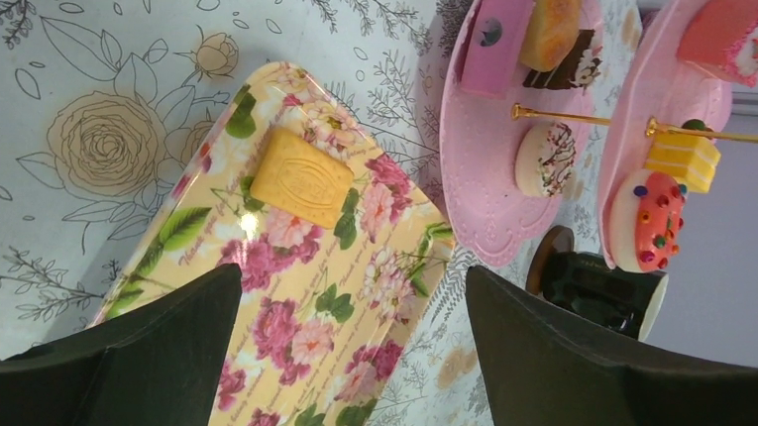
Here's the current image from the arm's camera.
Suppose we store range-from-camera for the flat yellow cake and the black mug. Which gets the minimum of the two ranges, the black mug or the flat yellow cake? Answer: The flat yellow cake
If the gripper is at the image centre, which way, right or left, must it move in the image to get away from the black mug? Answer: Left
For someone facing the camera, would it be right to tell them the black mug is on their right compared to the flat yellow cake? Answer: No
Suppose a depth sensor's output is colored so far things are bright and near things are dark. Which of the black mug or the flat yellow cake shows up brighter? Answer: The black mug
